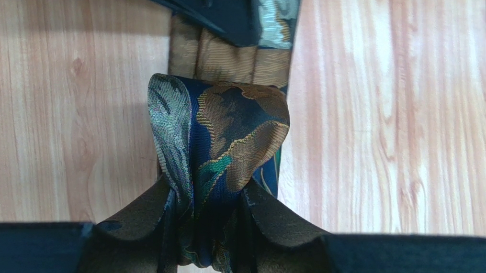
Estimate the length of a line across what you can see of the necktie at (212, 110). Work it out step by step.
Physical size ≈ 5.1 cm
Edges: (148, 103), (288, 119)
Size in the image = √((288 - 148)² + (119 - 103)²) = 141 px
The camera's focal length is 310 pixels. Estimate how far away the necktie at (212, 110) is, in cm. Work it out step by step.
Distance = focal length × physical size / size in the image = 310 × 5.1 / 141 = 11.2 cm
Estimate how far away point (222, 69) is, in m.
0.174
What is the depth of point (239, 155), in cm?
10.7
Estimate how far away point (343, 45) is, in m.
0.192
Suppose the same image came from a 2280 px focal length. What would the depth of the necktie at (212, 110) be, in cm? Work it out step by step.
Distance = focal length × physical size / size in the image = 2280 × 5.1 / 141 = 82.5 cm
